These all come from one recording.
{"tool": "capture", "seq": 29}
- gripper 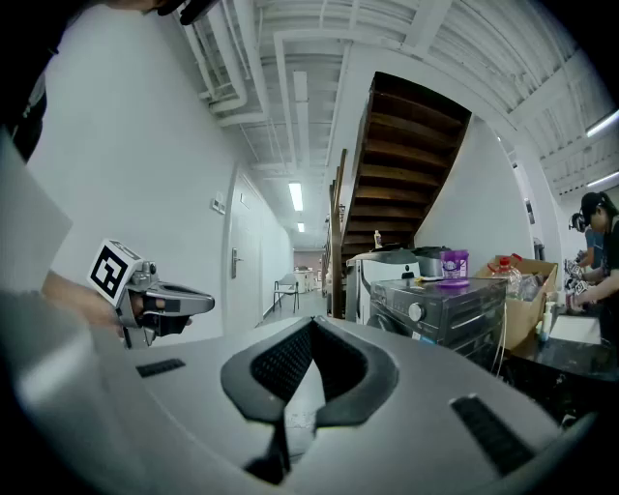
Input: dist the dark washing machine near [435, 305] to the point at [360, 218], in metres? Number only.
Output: 1.80
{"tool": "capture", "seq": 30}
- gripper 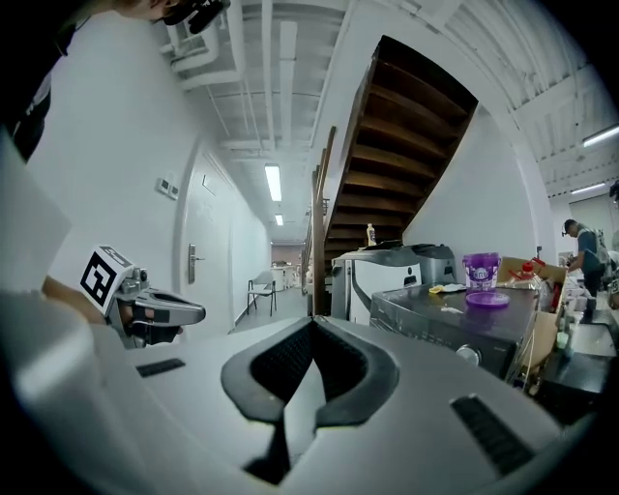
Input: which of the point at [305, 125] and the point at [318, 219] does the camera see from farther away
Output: point at [318, 219]
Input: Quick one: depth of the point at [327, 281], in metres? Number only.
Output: 2.28
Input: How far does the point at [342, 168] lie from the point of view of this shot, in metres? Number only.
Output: 1.27
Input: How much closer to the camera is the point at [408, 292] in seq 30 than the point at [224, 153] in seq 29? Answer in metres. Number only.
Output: 0.58
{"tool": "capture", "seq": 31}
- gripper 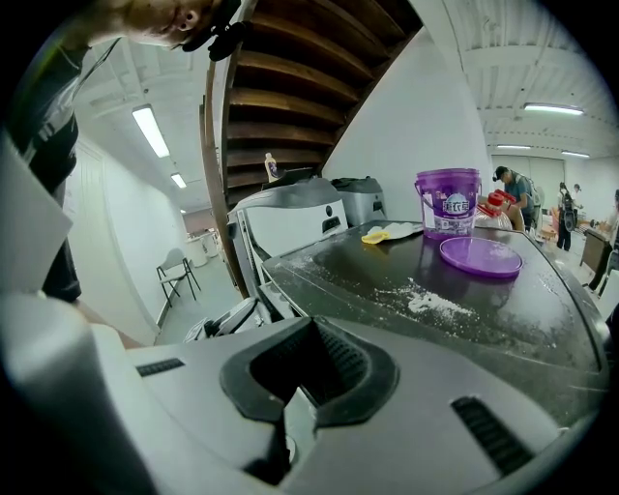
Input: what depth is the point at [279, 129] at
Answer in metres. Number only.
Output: 1.10
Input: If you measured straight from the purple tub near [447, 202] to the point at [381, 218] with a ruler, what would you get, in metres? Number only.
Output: 1.02
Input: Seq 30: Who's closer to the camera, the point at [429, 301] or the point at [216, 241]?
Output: point at [429, 301]
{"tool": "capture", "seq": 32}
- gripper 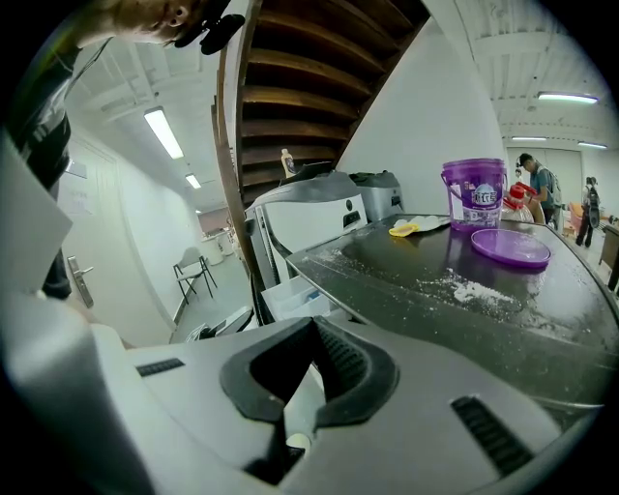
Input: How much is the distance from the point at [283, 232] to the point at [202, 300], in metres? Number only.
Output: 2.21
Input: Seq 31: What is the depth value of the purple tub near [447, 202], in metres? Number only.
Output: 0.25
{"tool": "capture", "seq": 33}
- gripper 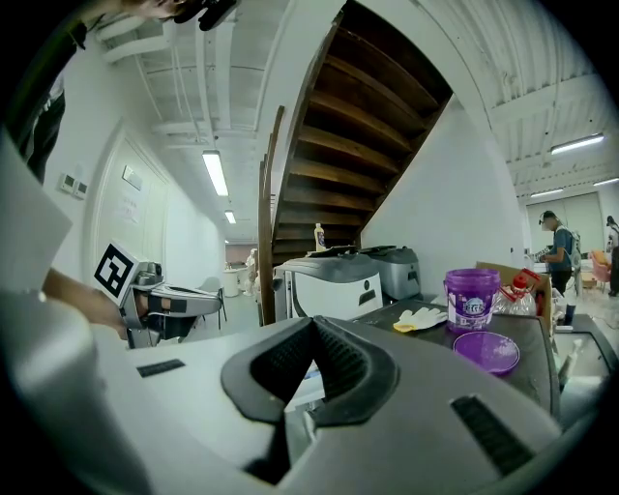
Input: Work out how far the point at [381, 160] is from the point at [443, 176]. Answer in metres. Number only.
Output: 0.61
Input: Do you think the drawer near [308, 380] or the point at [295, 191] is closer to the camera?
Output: drawer near [308, 380]
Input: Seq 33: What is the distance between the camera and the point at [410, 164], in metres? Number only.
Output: 1.27
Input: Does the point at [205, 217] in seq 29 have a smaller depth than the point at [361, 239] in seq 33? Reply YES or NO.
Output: YES
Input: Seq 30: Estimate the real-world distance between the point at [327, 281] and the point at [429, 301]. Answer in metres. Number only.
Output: 1.88
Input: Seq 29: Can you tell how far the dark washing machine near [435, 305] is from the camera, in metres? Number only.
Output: 0.37
